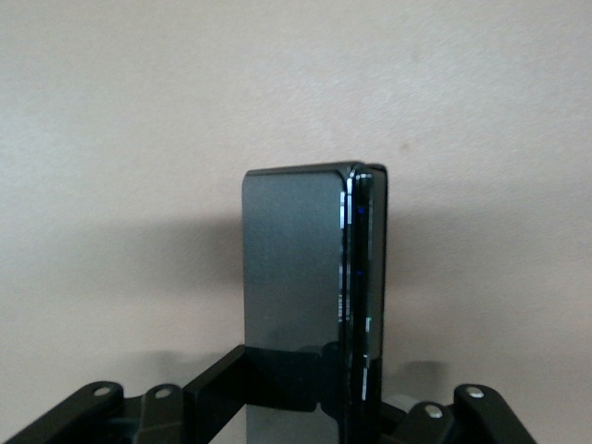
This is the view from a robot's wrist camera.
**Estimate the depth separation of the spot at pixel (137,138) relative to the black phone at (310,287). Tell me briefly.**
Roughly 1.6 in.

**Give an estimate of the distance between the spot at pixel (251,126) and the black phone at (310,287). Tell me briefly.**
approx 2.7 in

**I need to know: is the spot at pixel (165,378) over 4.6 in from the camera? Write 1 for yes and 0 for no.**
1

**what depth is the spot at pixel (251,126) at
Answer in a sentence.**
It's roughly 5.3 in from the lens.

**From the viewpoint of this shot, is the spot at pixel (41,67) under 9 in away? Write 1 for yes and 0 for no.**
1

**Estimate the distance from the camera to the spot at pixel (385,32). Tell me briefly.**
About 5.0 in.

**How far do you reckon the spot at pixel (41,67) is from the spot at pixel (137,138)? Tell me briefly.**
Straight line: 1.9 in.

